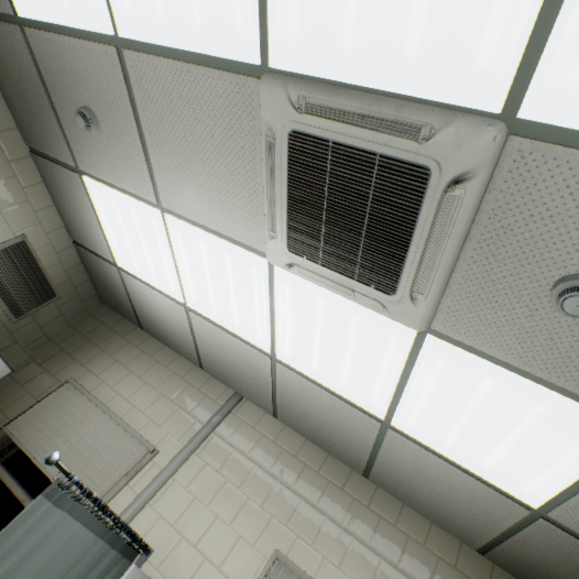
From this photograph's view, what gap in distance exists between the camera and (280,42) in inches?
56.2

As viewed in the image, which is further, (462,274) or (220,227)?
(220,227)

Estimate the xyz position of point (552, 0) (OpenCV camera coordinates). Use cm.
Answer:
(71, -78, 92)

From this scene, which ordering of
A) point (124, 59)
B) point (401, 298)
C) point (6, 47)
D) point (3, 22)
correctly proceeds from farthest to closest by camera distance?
1. point (6, 47)
2. point (3, 22)
3. point (124, 59)
4. point (401, 298)

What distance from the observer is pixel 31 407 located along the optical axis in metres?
3.61

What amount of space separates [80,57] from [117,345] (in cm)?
297

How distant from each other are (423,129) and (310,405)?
2.33m

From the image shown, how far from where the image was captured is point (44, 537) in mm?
1571

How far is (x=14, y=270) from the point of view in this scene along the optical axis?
12.3ft

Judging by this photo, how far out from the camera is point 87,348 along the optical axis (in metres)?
4.21

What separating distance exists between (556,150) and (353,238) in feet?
2.68

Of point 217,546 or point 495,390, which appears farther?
point 217,546

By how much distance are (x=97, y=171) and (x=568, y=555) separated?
4214mm

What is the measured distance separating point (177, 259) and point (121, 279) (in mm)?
1323

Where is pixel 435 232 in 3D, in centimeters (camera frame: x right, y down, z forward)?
(59, -23, 139)

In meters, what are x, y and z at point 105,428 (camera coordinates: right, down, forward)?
(-1.72, 1.31, 3.42)

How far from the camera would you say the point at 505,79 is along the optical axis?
1.05 m

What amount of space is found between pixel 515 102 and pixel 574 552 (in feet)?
8.47

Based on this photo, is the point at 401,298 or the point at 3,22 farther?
the point at 3,22

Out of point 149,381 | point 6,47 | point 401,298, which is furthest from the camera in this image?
point 149,381

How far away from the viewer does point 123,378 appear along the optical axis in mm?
3911

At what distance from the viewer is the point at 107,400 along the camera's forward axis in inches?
146

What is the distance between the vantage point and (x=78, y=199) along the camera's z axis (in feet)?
11.1
